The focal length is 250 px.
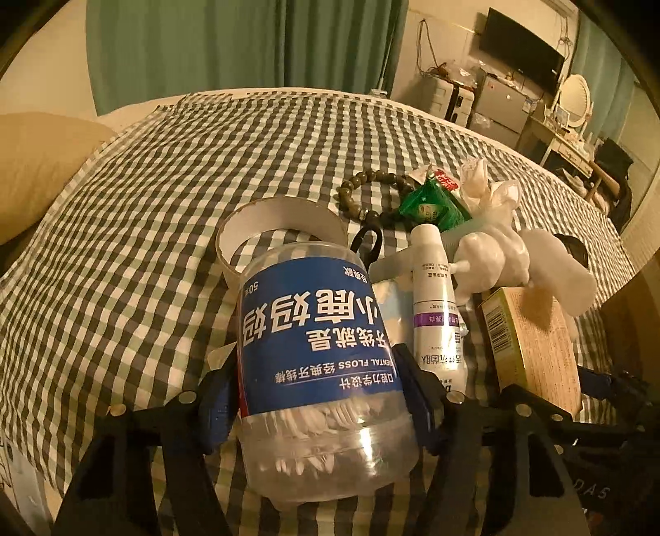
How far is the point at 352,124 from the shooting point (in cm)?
29.6

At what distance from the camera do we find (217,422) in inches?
2.73

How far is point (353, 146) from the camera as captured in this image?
0.881 feet

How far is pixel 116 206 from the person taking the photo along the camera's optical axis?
193 mm

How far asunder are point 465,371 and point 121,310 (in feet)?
0.735

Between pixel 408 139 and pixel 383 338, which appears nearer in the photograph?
pixel 383 338

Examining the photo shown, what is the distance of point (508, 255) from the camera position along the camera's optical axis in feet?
0.457

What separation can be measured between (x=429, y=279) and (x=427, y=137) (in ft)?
0.956

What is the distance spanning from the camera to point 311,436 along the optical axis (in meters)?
0.063

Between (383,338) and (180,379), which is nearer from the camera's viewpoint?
(383,338)

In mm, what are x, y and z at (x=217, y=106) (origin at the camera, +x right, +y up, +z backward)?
(-174, 298, -329)

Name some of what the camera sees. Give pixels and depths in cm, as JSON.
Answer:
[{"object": "floss jar", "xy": [320, 358], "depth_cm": 7.5}]

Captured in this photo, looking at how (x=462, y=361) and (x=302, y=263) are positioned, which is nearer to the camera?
(x=302, y=263)

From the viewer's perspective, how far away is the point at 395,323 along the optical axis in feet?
0.429

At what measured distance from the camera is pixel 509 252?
0.457 feet

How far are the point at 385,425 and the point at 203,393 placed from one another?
62 millimetres

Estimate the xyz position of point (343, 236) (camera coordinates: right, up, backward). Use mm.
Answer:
(15, 29, -159)

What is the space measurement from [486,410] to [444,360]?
45mm
